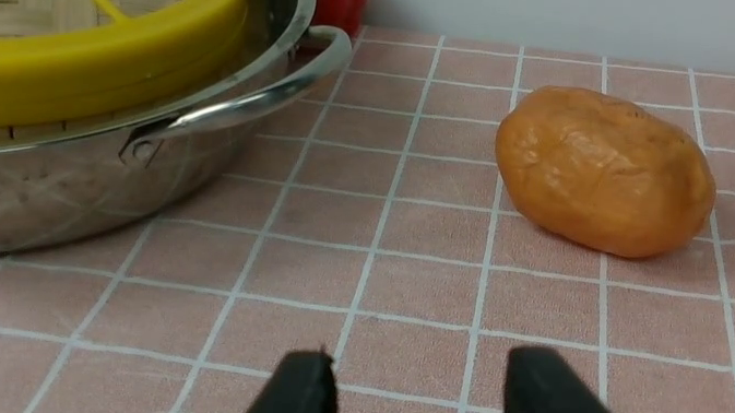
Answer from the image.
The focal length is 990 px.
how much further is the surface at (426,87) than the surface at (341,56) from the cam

Something like 12.9 cm.

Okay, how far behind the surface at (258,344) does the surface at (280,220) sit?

Approximately 6.8 cm.

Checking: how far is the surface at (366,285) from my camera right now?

About 40.8 cm.

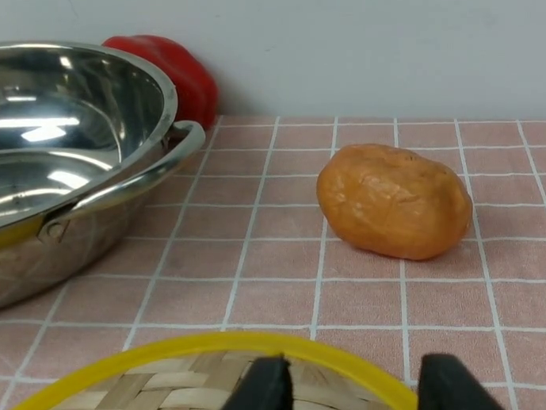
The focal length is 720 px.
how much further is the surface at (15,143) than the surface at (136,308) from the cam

Something like 14.4 cm.

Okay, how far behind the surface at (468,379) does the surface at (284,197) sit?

Approximately 39.6 cm.

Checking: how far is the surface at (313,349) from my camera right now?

About 35.0 cm.

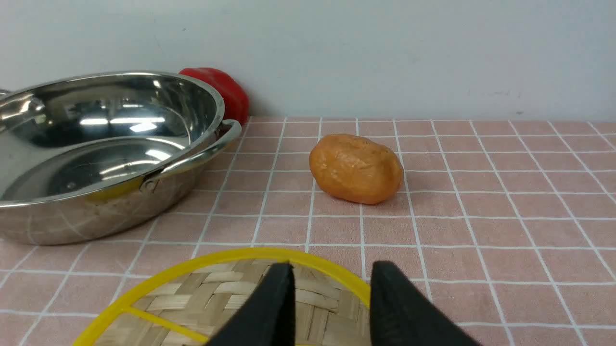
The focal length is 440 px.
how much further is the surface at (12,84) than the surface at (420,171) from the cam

Something like 15.1 cm.

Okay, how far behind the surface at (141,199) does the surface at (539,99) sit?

Approximately 17.0 cm.

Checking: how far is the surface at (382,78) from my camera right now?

About 56.1 cm.

